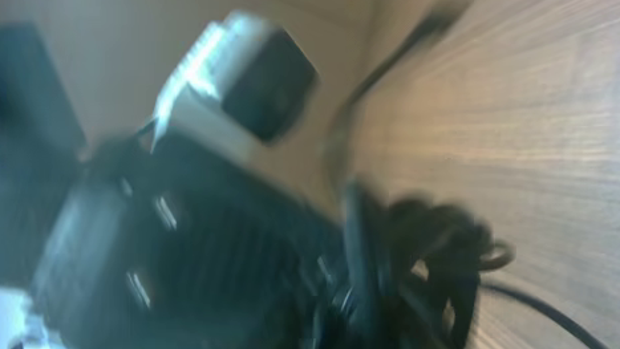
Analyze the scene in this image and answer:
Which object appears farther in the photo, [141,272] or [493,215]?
[493,215]

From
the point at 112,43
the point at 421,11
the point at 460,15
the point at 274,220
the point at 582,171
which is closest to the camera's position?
the point at 274,220

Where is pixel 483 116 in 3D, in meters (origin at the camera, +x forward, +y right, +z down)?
(0.395, 0.166, -0.055)

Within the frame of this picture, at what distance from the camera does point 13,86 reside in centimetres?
17.2

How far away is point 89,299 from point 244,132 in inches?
3.37

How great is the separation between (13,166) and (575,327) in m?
0.30

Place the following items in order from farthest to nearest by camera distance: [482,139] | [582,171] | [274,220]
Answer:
[482,139]
[582,171]
[274,220]

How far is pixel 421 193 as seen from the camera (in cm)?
49.5

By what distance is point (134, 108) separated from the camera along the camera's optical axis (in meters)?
0.83

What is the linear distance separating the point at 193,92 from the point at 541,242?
25.5 centimetres

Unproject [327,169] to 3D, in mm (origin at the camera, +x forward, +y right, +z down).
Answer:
(894, 38, -12)

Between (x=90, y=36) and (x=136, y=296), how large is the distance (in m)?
0.84

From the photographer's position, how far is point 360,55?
2.891 ft

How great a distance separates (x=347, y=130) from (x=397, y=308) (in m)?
0.82

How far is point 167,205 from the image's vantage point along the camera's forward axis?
12.3cm

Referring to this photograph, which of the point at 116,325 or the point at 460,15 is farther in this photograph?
the point at 460,15

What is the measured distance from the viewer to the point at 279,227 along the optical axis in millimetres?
114

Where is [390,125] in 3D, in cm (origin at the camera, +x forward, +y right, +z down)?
(64.0, 12.3, -7.4)

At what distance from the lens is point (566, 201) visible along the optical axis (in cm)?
27.8

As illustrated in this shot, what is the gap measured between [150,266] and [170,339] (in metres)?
0.02

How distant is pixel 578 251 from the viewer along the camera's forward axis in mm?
261

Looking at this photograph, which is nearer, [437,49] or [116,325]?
[116,325]

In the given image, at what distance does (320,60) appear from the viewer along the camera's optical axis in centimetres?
87.2
